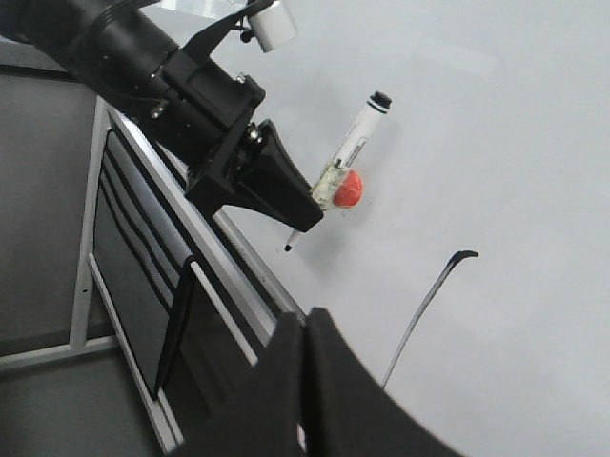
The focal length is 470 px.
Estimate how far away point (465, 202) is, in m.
0.289
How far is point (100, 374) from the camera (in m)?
1.233
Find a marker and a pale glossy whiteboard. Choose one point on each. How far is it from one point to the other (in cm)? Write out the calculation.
Marker: at (337, 189), depth: about 32.1 cm
Pale glossy whiteboard: at (488, 159), depth: about 27.6 cm
Offset across the image: about 8.7 cm
Depth offset = 32.1 - 27.6 = 4.5 cm
Distance = sqrt(offset across the image^2 + depth offset^2) = sqrt(8.7^2 + 4.5^2) = 9.8 cm
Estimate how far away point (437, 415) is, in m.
0.316
